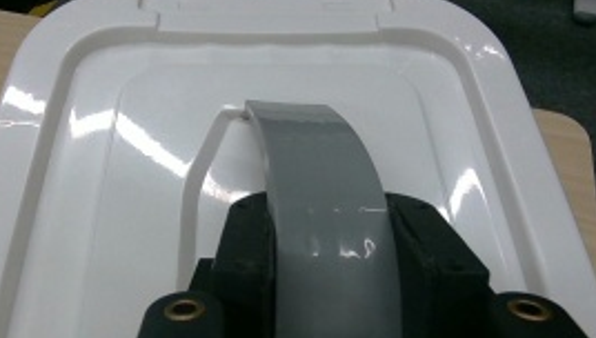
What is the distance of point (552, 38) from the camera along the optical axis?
144.5cm

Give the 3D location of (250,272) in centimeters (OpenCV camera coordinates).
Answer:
(-0.8, 1.7, 7.8)

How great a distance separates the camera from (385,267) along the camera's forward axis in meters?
0.09

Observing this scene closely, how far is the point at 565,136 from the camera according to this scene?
1.243ft

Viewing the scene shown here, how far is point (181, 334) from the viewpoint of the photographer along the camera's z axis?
0.07 metres

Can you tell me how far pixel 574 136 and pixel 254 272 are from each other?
37.5cm

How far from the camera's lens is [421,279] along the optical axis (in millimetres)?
80

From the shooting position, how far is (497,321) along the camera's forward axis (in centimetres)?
7.1

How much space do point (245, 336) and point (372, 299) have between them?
0.02 metres

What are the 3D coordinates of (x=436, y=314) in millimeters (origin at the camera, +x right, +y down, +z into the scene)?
(23, 24, 78)

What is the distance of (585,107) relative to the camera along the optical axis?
50.53 inches

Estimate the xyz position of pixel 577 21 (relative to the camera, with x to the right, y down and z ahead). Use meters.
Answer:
(0.835, -0.441, 1.491)

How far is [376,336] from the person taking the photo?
85 mm

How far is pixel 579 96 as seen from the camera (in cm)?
130.8

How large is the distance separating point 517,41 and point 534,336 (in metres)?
1.54
